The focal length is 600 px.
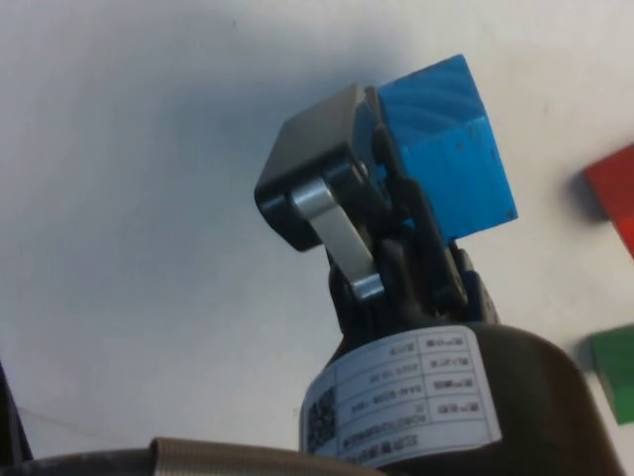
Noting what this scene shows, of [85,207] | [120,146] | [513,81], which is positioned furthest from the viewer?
[85,207]

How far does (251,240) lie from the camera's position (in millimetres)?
381

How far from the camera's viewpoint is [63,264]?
0.39 meters

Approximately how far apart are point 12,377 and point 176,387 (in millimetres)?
126

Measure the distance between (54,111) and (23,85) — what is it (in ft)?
0.06

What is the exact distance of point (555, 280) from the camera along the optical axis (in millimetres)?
406

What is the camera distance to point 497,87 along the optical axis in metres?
0.31

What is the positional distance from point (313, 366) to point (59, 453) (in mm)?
265

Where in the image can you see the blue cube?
[447,149]

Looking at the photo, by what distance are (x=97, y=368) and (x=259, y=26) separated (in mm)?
303

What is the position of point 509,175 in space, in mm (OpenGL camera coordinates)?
(110, 42, -349)

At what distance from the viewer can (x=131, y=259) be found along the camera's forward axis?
15.43 inches

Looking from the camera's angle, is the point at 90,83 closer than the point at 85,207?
Yes

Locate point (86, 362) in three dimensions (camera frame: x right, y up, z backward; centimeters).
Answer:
(-17.8, -8.7, -46.5)

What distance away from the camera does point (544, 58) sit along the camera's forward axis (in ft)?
0.99

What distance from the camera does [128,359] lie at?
0.46m

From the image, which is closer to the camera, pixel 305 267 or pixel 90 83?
pixel 90 83

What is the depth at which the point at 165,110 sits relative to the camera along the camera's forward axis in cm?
32.0
